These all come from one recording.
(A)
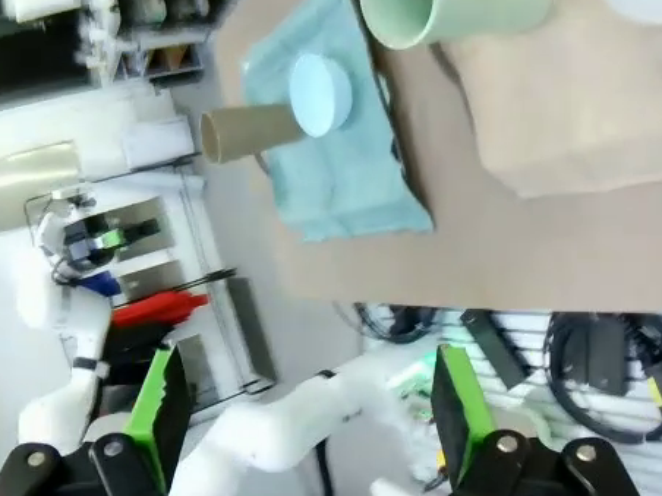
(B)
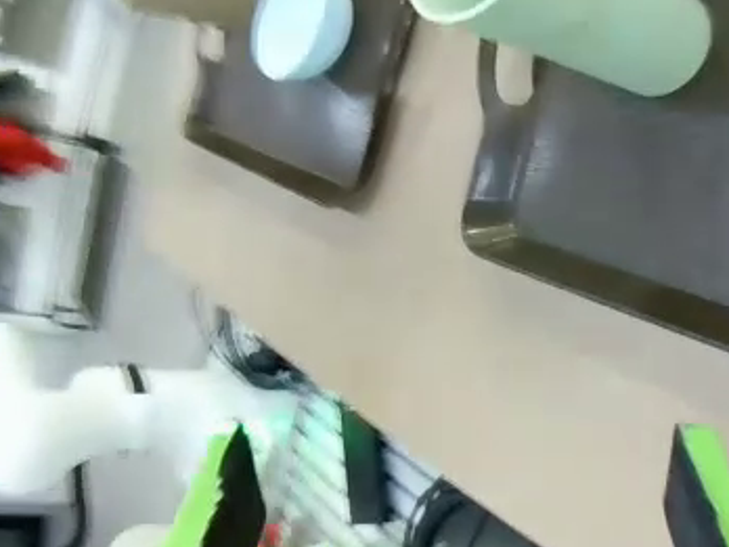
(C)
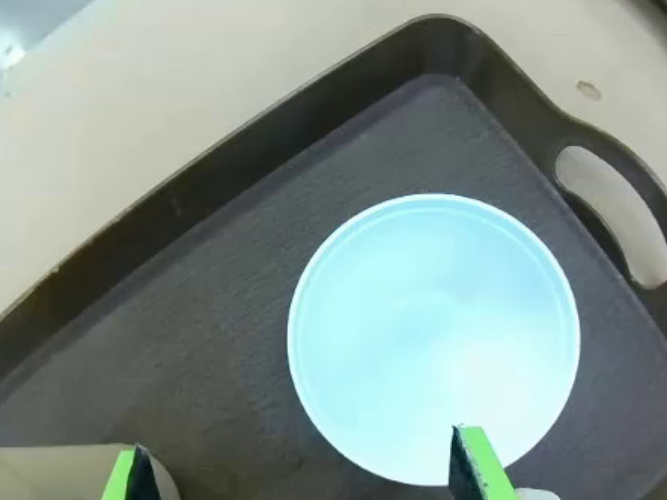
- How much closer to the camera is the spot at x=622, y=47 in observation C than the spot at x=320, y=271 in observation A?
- 68.4 cm.
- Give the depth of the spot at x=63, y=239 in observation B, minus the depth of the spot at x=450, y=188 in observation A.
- 364.5 cm.
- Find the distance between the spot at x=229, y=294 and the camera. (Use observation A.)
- 451.7 cm.
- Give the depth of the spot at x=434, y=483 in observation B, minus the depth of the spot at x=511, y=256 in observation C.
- 50.7 cm.
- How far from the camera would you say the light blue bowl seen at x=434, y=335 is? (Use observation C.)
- 20.7 cm.
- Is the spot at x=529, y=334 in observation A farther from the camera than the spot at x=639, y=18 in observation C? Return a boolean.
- True
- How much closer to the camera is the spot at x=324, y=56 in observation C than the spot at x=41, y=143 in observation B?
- 364.2 cm.
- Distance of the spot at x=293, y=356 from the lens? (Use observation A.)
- 380.5 cm.
